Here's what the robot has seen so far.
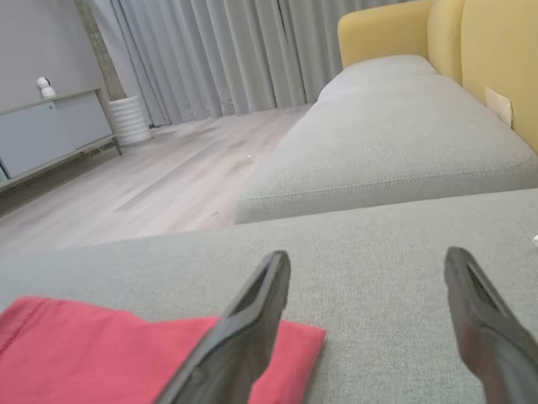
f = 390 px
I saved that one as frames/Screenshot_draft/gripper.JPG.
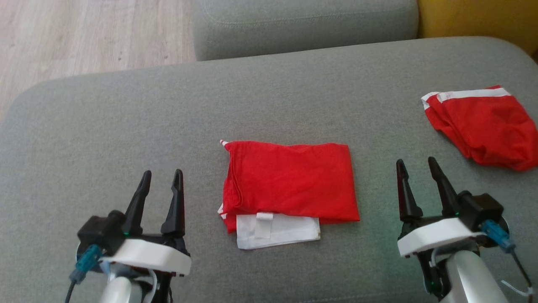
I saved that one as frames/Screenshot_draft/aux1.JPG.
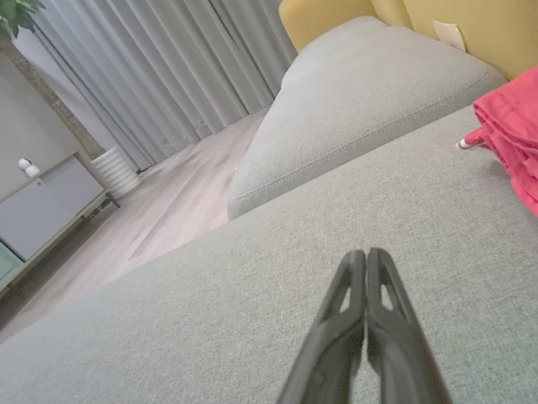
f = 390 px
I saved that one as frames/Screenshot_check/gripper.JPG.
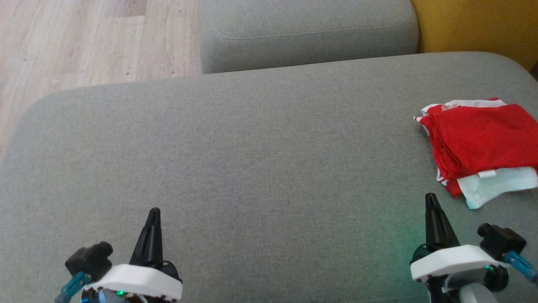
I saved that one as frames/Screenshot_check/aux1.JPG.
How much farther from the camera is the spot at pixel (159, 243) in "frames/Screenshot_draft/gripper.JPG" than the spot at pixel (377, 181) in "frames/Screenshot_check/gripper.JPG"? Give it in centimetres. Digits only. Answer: 14.6
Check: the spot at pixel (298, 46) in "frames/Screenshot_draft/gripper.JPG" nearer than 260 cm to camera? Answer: no
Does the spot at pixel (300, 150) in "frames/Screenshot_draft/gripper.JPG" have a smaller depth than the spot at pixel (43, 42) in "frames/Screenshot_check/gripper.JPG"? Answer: yes
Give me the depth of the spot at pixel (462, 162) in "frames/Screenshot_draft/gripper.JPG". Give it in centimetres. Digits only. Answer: 58.9
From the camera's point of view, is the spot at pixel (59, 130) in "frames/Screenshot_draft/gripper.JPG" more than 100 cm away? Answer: yes
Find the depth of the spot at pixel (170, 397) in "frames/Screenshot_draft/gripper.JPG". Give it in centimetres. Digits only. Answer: 7.0
